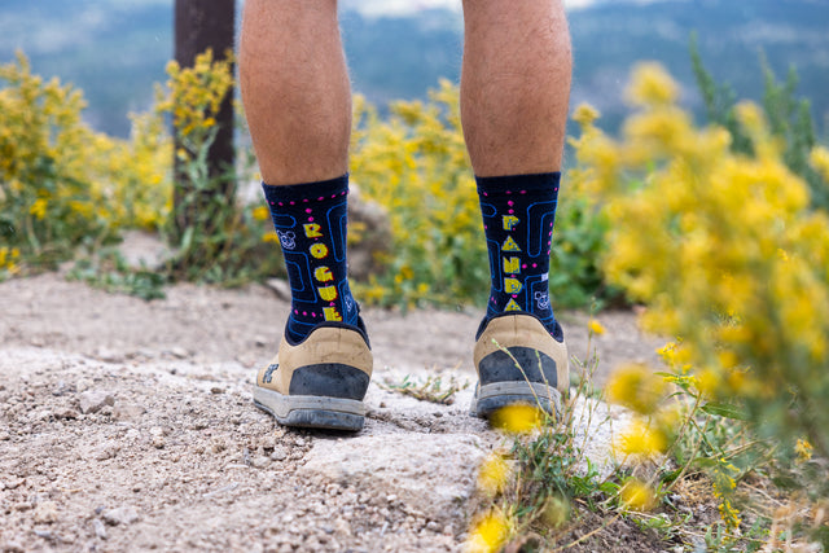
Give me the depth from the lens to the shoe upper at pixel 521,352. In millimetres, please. Depth: 1054 millimetres.
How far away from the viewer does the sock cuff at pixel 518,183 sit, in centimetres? I'd say 103.0 centimetres.
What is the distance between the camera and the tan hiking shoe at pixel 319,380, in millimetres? 1050 millimetres.
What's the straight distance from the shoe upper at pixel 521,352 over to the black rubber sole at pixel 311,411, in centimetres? Close to 21.3 centimetres.
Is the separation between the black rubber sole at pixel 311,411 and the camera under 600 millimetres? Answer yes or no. No
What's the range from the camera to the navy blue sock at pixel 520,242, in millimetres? I'd estimate 1051 millimetres.
